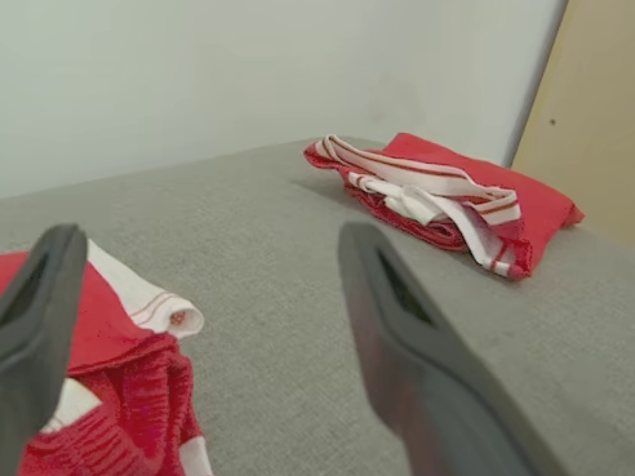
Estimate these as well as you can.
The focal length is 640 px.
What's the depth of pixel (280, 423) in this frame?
284 millimeters
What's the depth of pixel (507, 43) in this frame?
1246 millimeters
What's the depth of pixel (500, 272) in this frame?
454 millimeters
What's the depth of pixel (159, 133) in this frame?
737 millimeters
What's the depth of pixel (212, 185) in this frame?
505 millimeters
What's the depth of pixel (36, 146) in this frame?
622 millimeters
